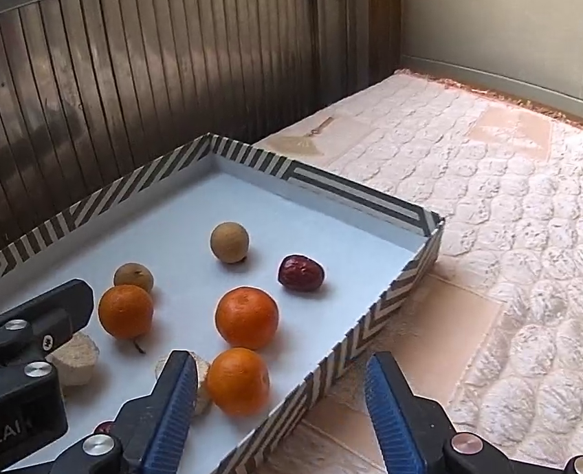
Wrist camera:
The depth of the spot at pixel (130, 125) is 44 centimeters.
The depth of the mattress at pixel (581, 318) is 23 centimeters.
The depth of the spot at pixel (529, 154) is 41 centimeters.
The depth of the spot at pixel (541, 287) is 25 centimeters.
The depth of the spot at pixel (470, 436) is 7 centimeters.
